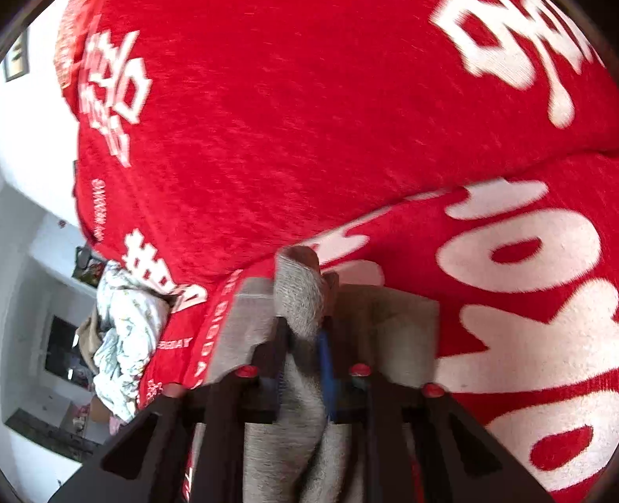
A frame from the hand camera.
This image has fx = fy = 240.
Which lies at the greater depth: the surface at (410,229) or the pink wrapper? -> Not in frame.
